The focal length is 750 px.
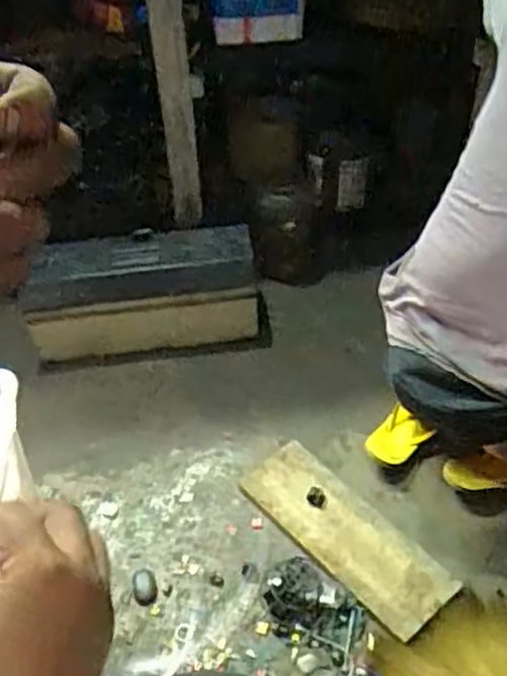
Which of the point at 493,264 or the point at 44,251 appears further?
the point at 44,251

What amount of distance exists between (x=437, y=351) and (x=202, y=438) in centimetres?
56.2

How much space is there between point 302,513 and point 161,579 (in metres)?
0.280

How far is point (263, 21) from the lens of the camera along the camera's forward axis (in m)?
1.675

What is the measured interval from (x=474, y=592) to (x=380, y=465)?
289mm

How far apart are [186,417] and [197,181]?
2.068 ft

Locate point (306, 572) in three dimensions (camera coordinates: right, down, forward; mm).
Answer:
(90, 401, 1245)

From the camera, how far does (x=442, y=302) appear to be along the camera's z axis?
114.3 cm

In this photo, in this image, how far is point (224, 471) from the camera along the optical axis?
4.702ft

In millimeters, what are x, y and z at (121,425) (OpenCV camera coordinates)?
(-282, 186, 1587)

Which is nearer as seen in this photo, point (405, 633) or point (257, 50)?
point (405, 633)

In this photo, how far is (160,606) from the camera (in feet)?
4.144

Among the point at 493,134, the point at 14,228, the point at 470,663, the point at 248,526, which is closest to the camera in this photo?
the point at 14,228

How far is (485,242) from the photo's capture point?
1.076 m

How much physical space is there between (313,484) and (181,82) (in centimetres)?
95.4

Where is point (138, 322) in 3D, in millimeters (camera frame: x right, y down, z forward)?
(-250, -32, 1635)

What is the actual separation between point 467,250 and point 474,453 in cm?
44.4

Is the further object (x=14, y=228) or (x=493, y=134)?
(x=493, y=134)

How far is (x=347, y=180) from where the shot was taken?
5.790 feet

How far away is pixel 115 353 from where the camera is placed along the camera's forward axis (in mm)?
1688

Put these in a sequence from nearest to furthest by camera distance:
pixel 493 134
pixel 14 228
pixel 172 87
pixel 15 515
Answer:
pixel 14 228
pixel 15 515
pixel 493 134
pixel 172 87

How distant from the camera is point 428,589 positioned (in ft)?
3.985

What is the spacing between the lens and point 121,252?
1.548 m
